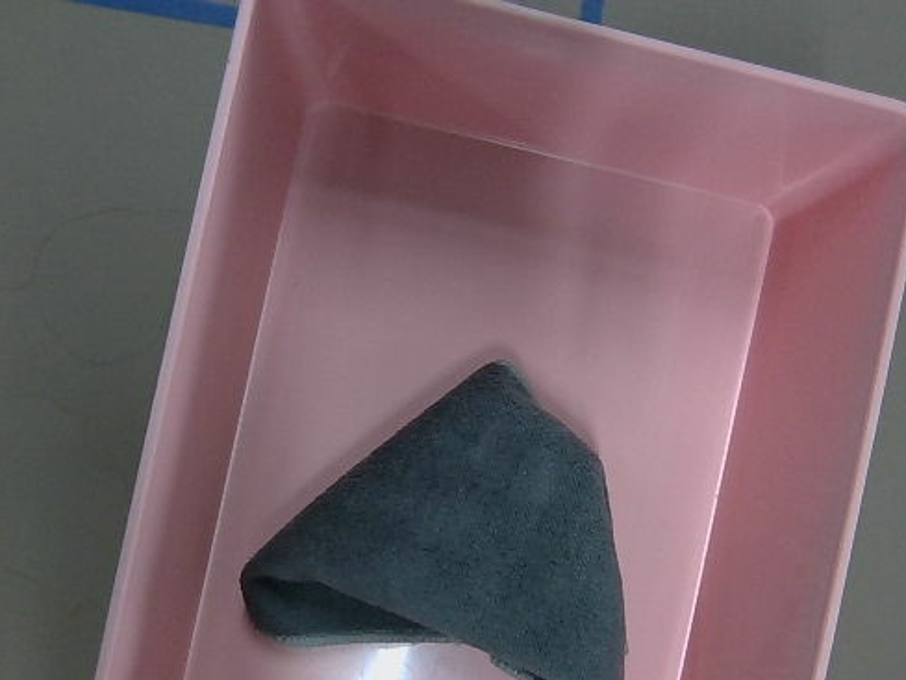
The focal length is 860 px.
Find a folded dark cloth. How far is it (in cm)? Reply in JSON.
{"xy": [473, 538], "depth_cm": 36.5}
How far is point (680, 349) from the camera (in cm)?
40.3
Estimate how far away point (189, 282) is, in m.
0.285
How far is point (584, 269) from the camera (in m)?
0.399
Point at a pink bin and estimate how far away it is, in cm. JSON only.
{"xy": [165, 612], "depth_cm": 33.5}
